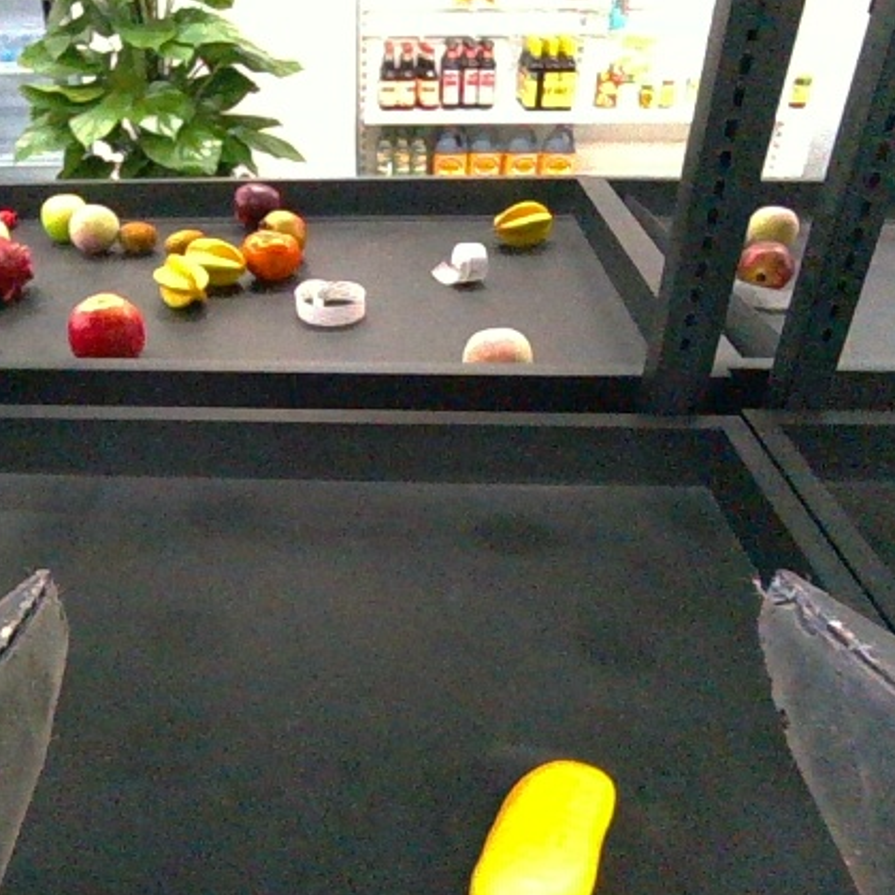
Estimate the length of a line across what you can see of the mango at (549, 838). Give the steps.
Real size ≈ 6.3 cm
Opposite edges: (493, 823), (602, 852)
Apparent size = √((602 − 493)² + (852 − 823)²) = 113 px
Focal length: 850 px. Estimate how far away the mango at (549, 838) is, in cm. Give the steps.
Distance from the camera = focal length × real size / apparent size = 850 × 6.3 / 113 = 47.4 cm
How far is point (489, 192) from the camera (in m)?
1.484
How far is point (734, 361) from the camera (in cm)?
89.0
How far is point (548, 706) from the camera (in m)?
0.606
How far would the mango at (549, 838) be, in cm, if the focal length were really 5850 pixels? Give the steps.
Distance from the camera = focal length × real size / apparent size = 5850 × 6.3 / 113 = 326.2 cm
